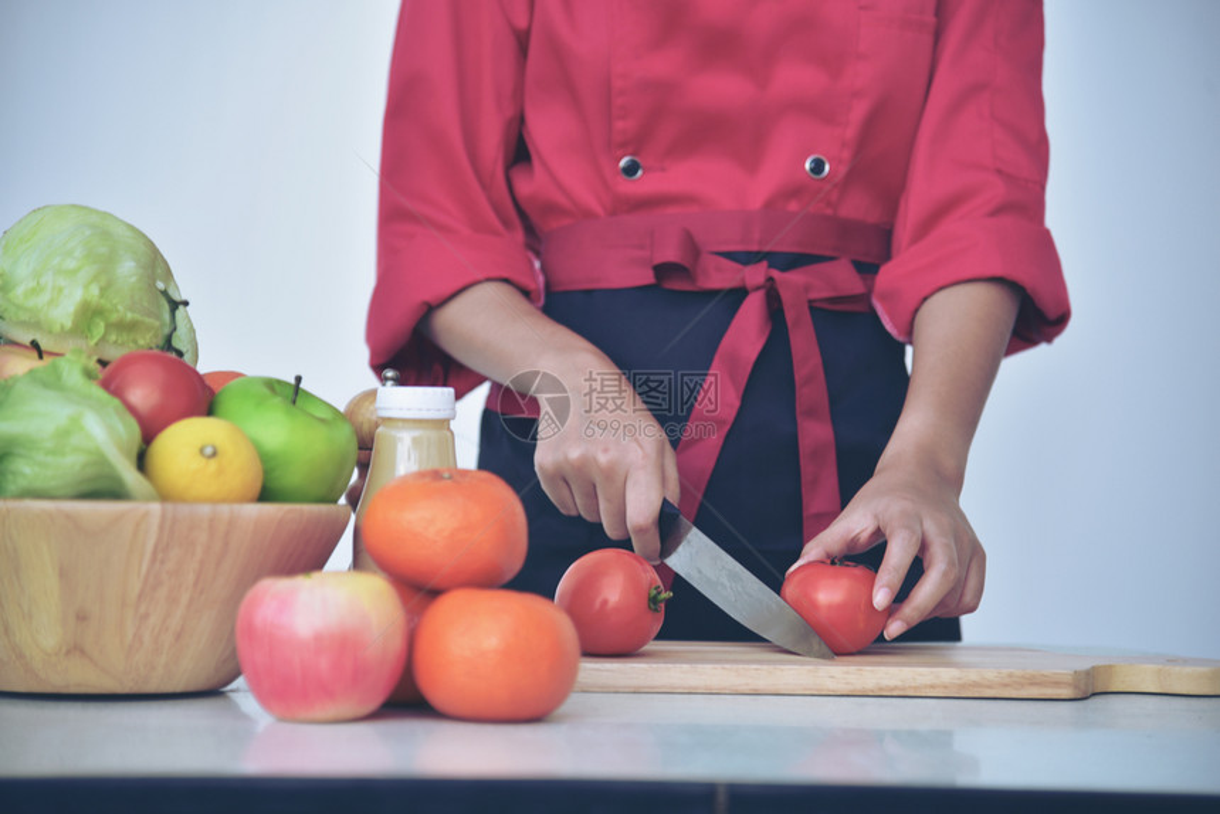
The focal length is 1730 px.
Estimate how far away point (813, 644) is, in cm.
105.3
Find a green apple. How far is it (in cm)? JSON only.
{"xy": [291, 438], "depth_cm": 89.4}
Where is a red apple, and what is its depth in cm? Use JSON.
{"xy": [322, 644], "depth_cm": 79.1}
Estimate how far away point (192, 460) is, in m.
0.848
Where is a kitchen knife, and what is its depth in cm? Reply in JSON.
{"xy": [734, 586], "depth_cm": 105.8}
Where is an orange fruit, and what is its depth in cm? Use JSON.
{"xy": [495, 655], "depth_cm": 80.2}
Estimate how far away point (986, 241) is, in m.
1.224
